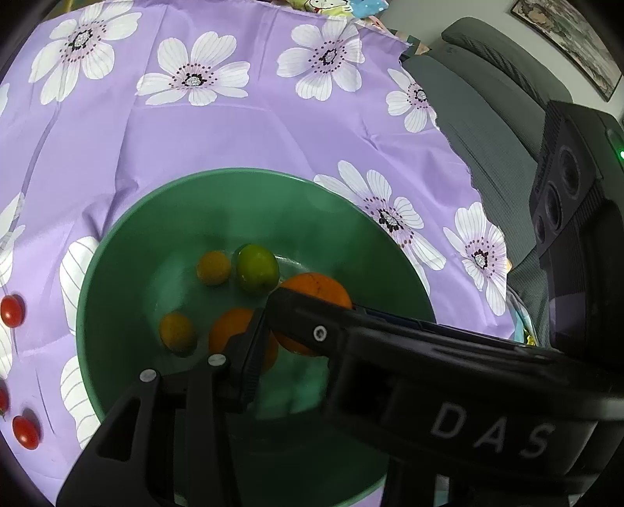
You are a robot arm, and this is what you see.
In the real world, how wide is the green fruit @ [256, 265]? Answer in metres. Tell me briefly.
Somewhere near 0.032 m.
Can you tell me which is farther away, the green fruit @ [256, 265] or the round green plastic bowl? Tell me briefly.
My answer is the green fruit.
